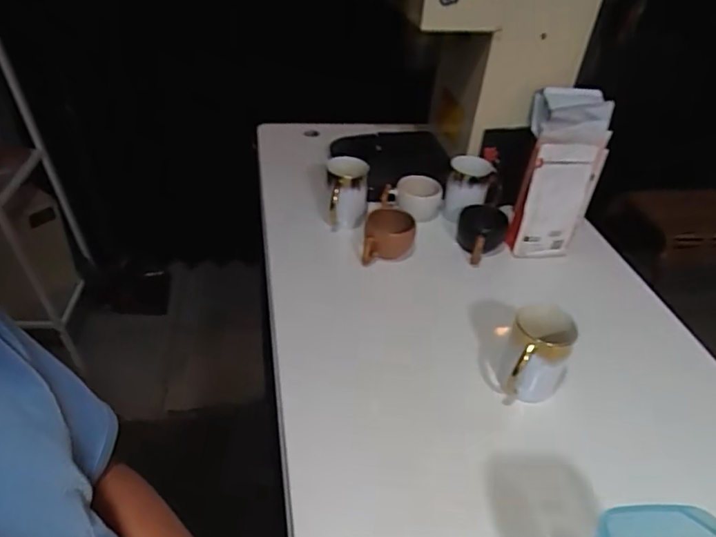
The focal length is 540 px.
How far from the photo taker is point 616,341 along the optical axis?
787mm

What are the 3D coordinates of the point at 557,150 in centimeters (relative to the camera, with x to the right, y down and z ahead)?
(29.8, -17.7, 80.9)

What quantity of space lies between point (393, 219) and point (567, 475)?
1.448 ft

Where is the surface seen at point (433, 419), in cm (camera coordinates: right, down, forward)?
(14.5, 29.1, 104.6)

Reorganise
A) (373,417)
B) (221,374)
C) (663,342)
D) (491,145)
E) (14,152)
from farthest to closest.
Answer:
(221,374) > (14,152) > (373,417) > (491,145) > (663,342)

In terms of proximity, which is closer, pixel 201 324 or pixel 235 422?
pixel 235 422

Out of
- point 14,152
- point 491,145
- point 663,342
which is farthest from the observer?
point 14,152

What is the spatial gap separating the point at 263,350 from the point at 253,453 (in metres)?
0.323

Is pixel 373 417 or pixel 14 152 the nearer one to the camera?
pixel 373 417

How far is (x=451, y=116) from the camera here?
111.0cm

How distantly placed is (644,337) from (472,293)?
25.3 cm

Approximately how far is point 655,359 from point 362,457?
643 mm

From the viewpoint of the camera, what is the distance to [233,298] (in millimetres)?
1958

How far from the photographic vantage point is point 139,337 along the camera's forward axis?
188.1cm

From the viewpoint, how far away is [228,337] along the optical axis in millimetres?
1847

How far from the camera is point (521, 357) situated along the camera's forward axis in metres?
0.629

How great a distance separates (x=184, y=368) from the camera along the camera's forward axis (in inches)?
71.18

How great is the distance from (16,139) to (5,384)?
1.598 meters

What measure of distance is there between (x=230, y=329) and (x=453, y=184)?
3.789 feet

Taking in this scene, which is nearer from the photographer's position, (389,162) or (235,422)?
(389,162)

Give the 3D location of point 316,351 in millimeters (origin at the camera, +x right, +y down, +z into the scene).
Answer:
(-89, 178, 1162)

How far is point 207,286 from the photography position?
203.6cm

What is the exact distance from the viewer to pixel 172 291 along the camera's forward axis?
81.19 inches
